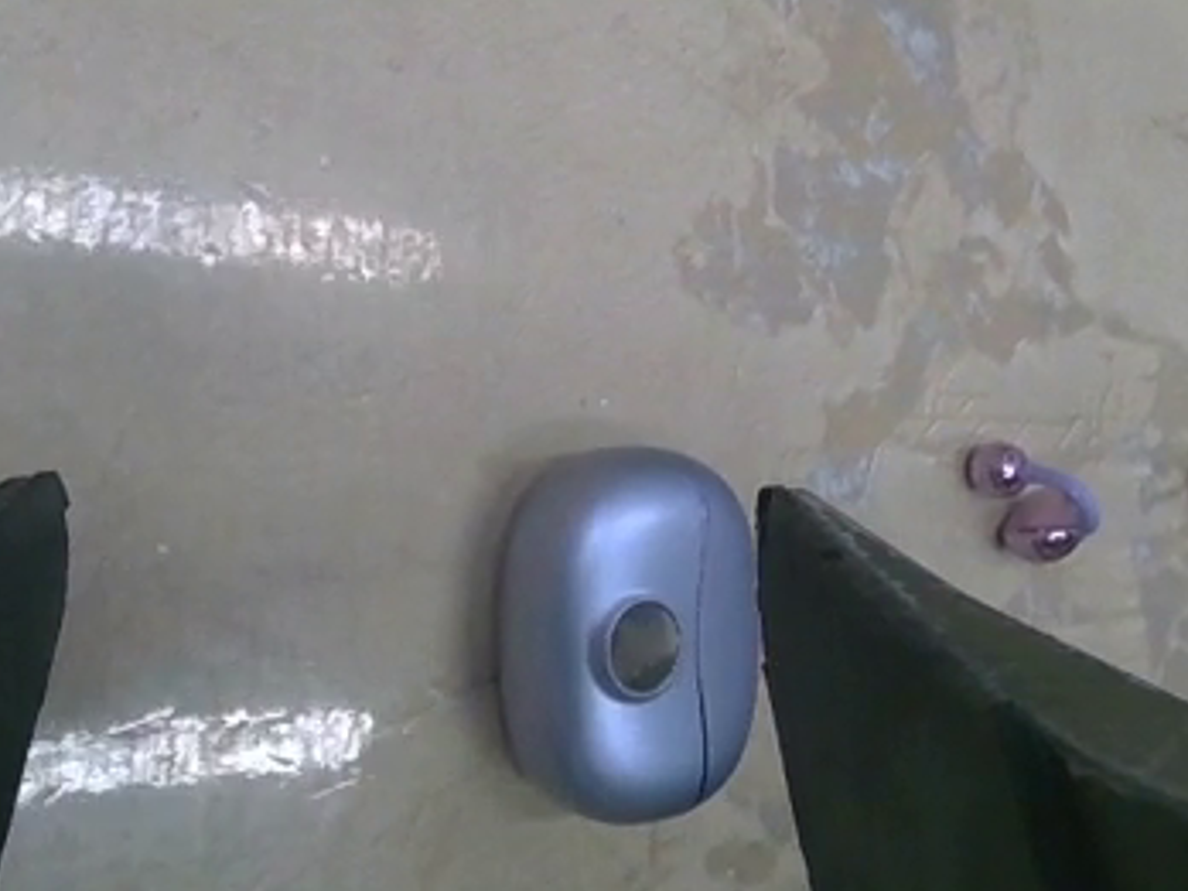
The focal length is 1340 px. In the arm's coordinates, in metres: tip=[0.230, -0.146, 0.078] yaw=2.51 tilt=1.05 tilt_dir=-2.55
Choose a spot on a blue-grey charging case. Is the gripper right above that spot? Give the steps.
Blue-grey charging case: pixel (629, 609)
Where the gripper would land: (194, 494)
Error right in the image ≈ 0.064 m
Error up in the image ≈ -0.019 m
Image right, in the arm's axes = (cos(yaw), sin(yaw)) = (cos(2.51), sin(2.51)) = (-0.807, 0.590)
Image up, in the arm's axes = (-sin(yaw), cos(yaw)) = (-0.590, -0.807)
Move = error right · image right + error up · image up = 0.064 · (-0.807, 0.590) + (-0.019) · (-0.590, -0.807) = (-0.040, 0.053) m
Goal = tip + move = (0.230, -0.146) + (-0.040, 0.053) = (0.190, -0.093) m
Length of the move = √((-0.040)² + 0.053²) = 0.066 m
Lined up (within 0.02 m)? 0.066 ≥ 0.02, so no
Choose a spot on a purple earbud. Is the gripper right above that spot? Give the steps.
Purple earbud: pixel (1053, 513)
Where the gripper would land: (194, 494)
Error right in the image ≈ 0.196 m
Error up in the image ≈ -0.008 m
Image right, in the arm's axes = (cos(yaw), sin(yaw)) = (cos(2.51), sin(2.51)) = (-0.807, 0.590)
Image up, in the arm's axes = (-sin(yaw), cos(yaw)) = (-0.590, -0.807)
Move = error right · image right + error up · image up = 0.196 · (-0.807, 0.590) + (-0.008) · (-0.590, -0.807) = (-0.153, 0.122) m
Goal = tip + move = (0.230, -0.146) + (-0.153, 0.122) = (0.077, -0.024) m
Length of the move = √((-0.153)² + 0.122²) = 0.196 m
Lined up (within 0.02 m)? 0.196 ≥ 0.02, so no
